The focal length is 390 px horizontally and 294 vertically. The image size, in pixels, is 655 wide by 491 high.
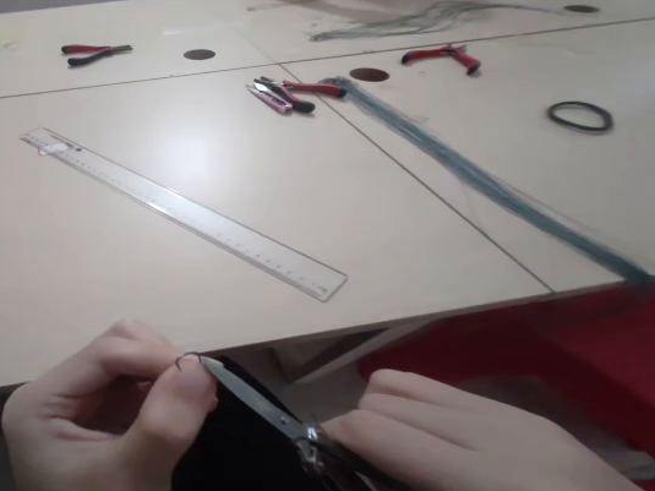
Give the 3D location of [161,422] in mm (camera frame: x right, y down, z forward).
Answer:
(-45, 67, 109)

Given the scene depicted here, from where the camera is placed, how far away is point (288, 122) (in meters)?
0.482

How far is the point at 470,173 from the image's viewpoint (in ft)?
1.550

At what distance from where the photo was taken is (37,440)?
109mm

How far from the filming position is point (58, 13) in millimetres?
635

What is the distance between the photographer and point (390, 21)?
2.472ft

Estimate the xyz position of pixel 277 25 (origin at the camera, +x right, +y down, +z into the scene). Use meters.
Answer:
(-0.073, -0.536, 0.694)

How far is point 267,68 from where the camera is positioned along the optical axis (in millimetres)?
572

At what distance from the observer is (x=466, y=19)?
2.603 ft

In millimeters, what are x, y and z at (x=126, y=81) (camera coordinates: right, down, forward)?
(-266, -312, 473)

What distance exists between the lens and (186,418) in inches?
4.43

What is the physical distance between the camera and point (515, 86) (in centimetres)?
62.7
